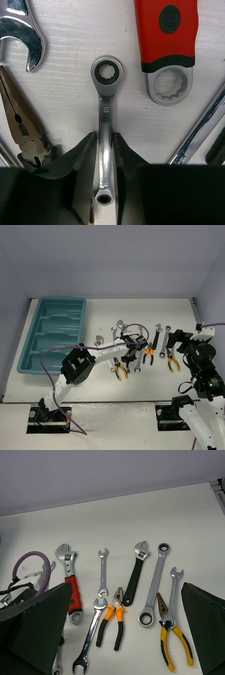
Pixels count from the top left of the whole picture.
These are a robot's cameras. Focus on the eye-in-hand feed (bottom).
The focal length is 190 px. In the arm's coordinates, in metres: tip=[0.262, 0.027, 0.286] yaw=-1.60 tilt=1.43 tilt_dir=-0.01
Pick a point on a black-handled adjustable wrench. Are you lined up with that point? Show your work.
Black-handled adjustable wrench: pixel (135, 573)
Going straight down, the gripper lands at: (148, 644)
Error right in the image ≈ -0.023 m
Error up in the image ≈ 0.166 m
Image right, in the arm's axes = (cos(yaw), sin(yaw)) = (cos(-1.60), sin(-1.60)) = (-0.029, -1.000)
Image up, in the arm's axes = (-sin(yaw), cos(yaw)) = (1.000, -0.029)
Move = error right × image right + error up × image up = -0.023 × (-0.029, -1.000) + 0.166 × (1.000, -0.029) = (0.167, 0.018) m
Goal = tip + move = (0.262, 0.027) + (0.167, 0.018) = (0.429, 0.045) m
Length of the move = √(0.167² + 0.018²) = 0.168 m
Lined up (within 0.02 m)? 0.168 ≥ 0.02, so no
